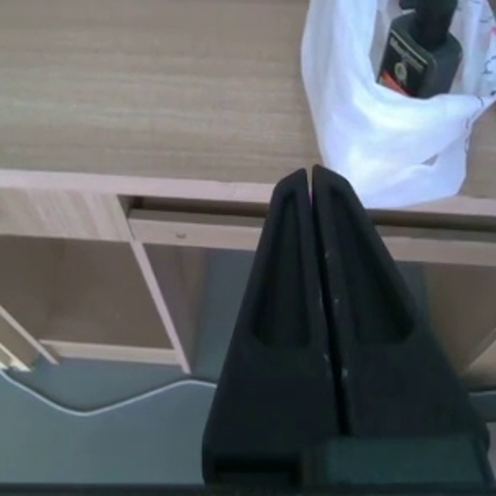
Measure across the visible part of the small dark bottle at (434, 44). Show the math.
Actual span: about 6.1 cm
Endpoints: (390, 33), (460, 51)
Apparent span = sqrt((460 - 390)^2 + (51 - 33)^2) = 72 px
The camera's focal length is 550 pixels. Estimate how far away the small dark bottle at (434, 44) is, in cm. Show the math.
Depth = focal length * actual span / apparent span = 550 * 6.1 / 72 = 46.6 cm
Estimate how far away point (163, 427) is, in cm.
105.8
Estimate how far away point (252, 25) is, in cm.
62.8
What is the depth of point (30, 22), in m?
0.628
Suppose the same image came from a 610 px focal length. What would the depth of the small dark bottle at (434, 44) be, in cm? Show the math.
Depth = focal length * actual span / apparent span = 610 * 6.1 / 72 = 51.7 cm
